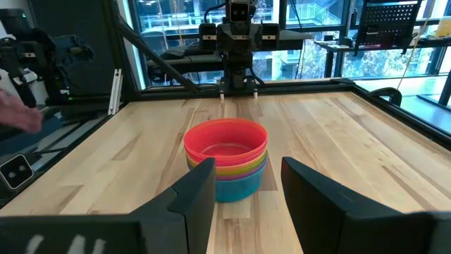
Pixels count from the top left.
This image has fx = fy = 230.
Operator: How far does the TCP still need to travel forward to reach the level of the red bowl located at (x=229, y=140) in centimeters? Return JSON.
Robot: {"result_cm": 25.2}
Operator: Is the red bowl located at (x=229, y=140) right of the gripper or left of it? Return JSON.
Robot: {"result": "left"}
